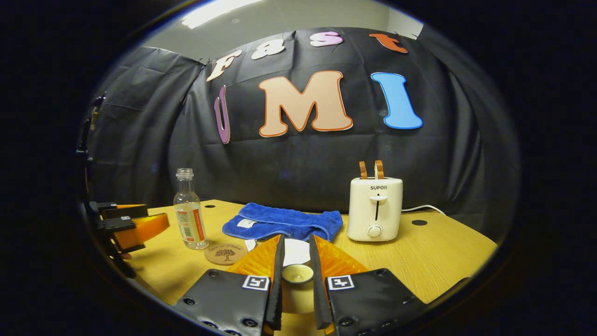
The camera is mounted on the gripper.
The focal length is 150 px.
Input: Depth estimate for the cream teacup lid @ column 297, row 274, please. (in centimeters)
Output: 9.1 centimeters from the camera.
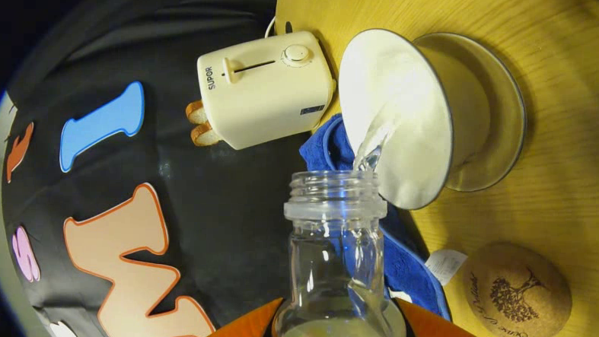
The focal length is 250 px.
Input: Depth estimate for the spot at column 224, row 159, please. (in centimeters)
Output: 46.4 centimeters from the camera.
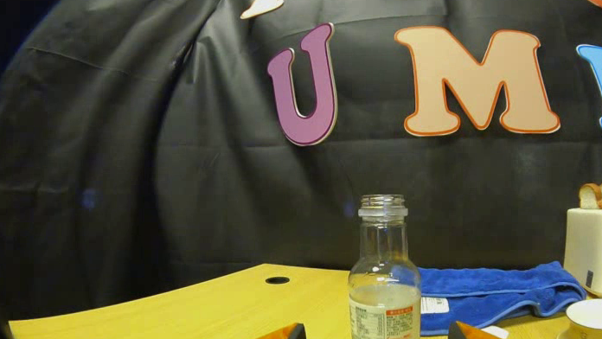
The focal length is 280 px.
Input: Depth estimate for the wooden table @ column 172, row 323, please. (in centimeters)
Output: 32.9 centimeters from the camera.
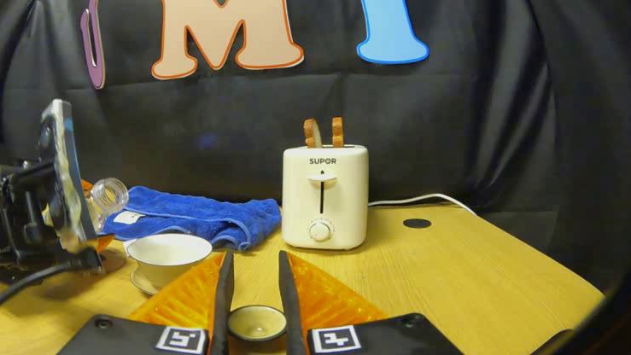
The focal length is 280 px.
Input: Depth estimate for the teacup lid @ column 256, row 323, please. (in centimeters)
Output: 9.9 centimeters from the camera.
